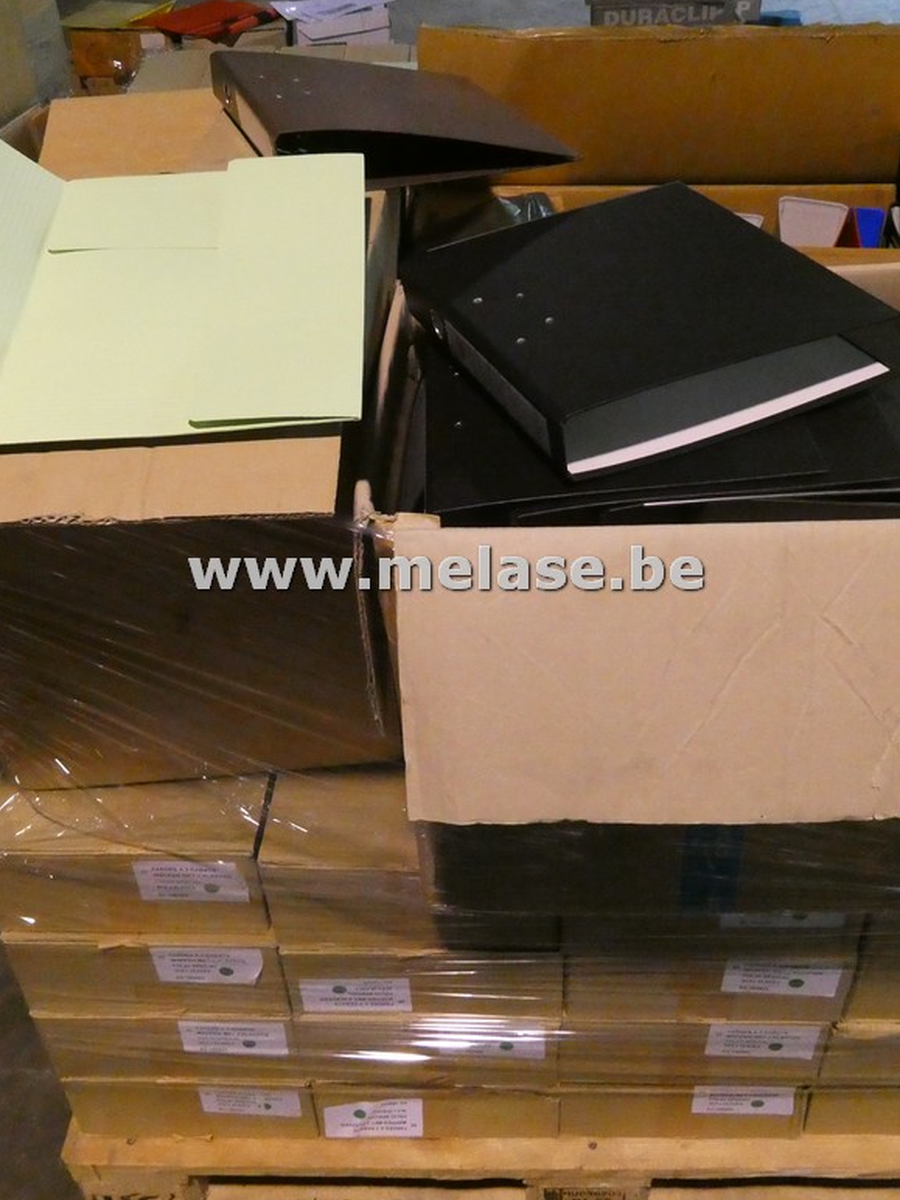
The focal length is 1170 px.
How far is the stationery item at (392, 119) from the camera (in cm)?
115.5
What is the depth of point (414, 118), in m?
1.127
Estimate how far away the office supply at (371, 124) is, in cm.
115.5
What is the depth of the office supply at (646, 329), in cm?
96.9
